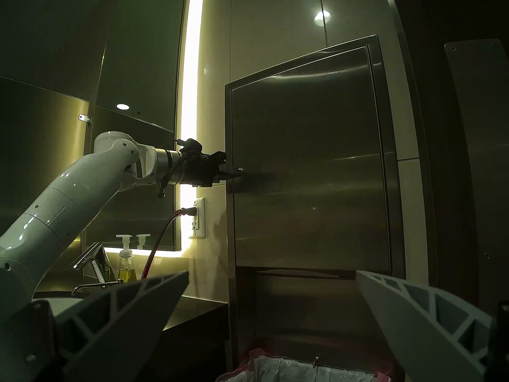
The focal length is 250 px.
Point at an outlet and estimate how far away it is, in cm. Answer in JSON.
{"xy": [199, 219], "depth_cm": 72.0}
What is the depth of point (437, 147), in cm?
24.7
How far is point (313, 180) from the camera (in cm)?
56.7
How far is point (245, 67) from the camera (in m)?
0.69
